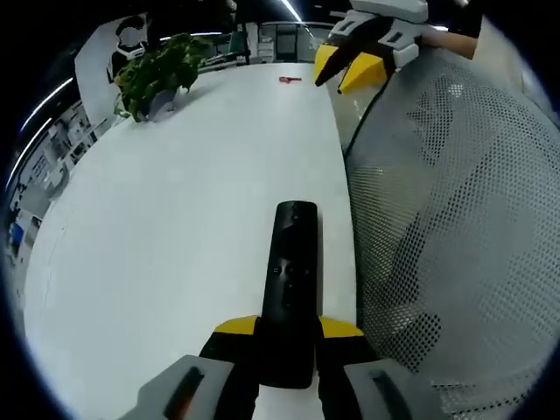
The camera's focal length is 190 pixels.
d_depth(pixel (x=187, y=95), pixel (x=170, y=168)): 29.4 centimeters
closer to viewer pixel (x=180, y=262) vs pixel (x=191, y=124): Pixel (x=180, y=262)
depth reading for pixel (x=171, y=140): 29.3 centimeters
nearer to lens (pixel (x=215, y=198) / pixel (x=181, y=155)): Pixel (x=215, y=198)
